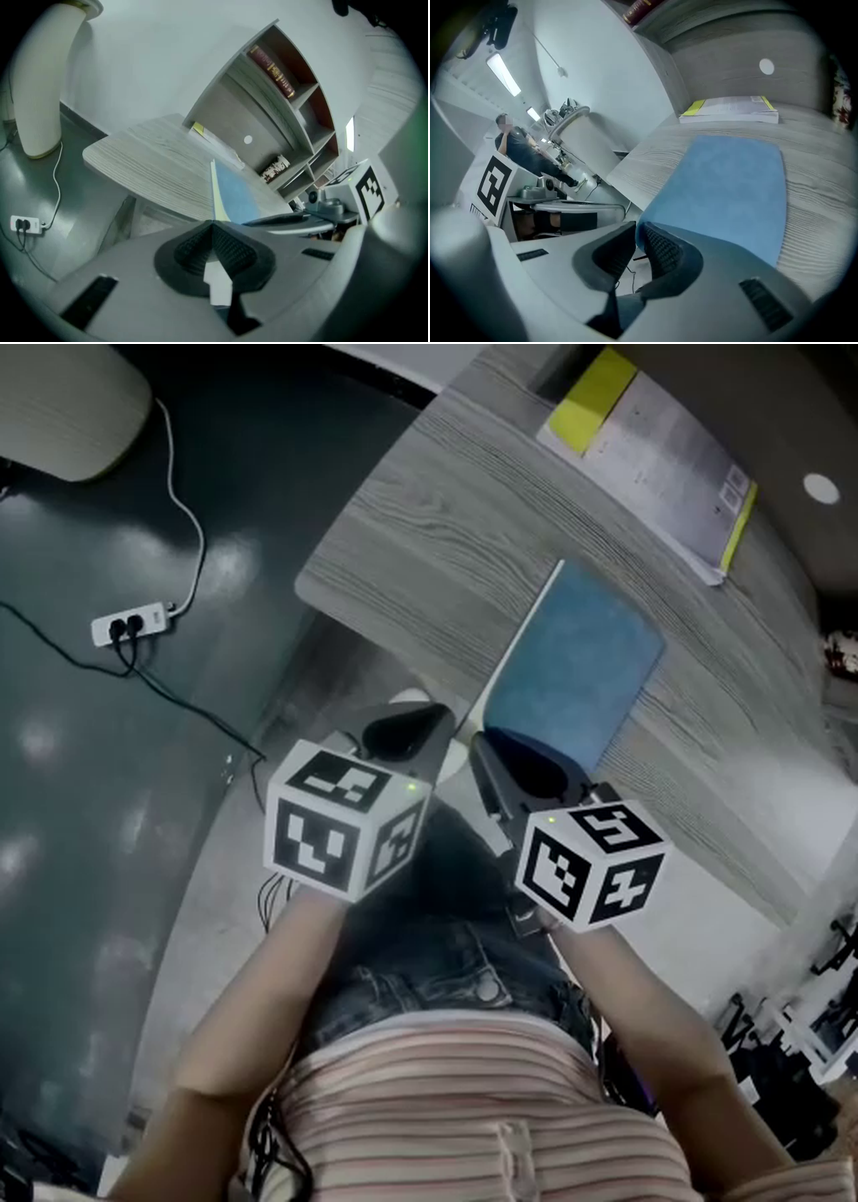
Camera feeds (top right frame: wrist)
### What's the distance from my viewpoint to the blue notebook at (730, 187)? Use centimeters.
The camera is 11.5 cm from the blue notebook at (730, 187).

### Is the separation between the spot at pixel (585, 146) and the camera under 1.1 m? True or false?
True

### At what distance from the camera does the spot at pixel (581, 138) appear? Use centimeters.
It's roughly 71.9 cm from the lens.

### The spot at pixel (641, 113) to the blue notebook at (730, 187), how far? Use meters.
Roughly 0.650 m.

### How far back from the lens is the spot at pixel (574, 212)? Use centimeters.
Roughly 8.9 cm from the viewpoint.

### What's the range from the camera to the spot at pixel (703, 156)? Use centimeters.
15.7 cm from the camera.

